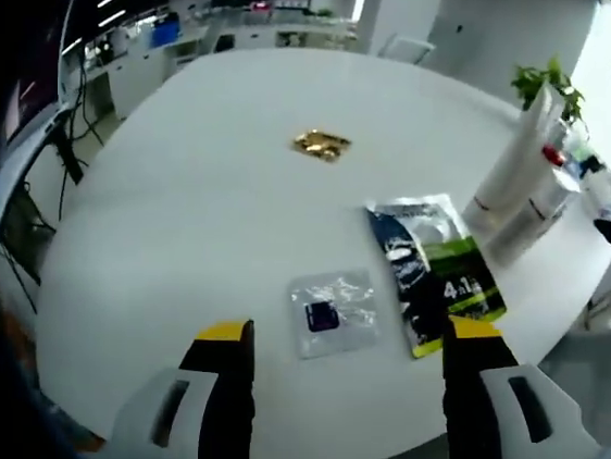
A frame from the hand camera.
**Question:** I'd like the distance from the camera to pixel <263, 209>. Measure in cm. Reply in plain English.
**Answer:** From where the picture was taken, pixel <263, 209> is about 22.3 cm away.

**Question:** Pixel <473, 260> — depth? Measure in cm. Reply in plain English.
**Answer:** Seen from the camera, pixel <473, 260> lies at a depth of 18.6 cm.

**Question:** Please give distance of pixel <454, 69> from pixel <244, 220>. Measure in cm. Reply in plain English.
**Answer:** distance from pixel <454, 69> to pixel <244, 220> is roughly 335.1 cm

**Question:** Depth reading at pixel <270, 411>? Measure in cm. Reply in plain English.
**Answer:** From the viewpoint of this photo, pixel <270, 411> is 12.0 cm away.

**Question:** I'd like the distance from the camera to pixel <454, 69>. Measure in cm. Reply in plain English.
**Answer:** The camera's distance to pixel <454, 69> comes out to 197.6 cm.

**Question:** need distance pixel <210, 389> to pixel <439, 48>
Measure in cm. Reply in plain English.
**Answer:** In the real scene, pixel <210, 389> and pixel <439, 48> are separated by 367.1 cm, point to point.

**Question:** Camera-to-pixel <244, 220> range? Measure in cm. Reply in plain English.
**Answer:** Pixel <244, 220> has a depth from the camera of 21.5 cm.

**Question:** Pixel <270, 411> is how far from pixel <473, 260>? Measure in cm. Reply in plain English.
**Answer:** The Euclidean distance from pixel <473, 260> to pixel <270, 411> measures 22.7 cm.

